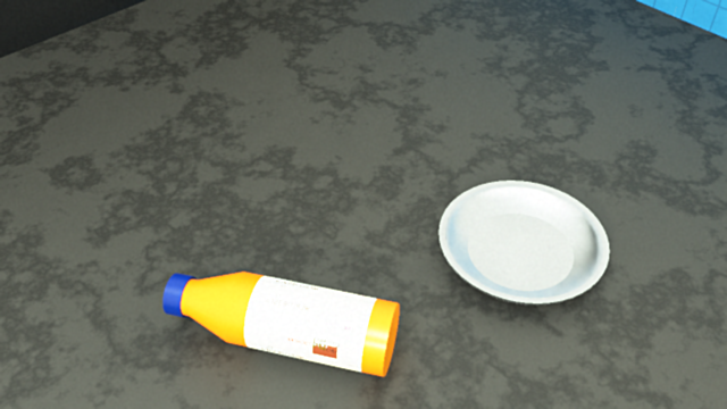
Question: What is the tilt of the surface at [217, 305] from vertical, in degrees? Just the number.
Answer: 46

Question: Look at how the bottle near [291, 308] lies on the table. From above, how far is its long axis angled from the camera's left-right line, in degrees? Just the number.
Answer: 14

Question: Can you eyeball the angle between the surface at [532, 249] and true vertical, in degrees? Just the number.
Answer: 90

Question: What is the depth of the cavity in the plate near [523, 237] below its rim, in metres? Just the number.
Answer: 0.015

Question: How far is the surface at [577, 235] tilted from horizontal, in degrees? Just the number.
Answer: 27

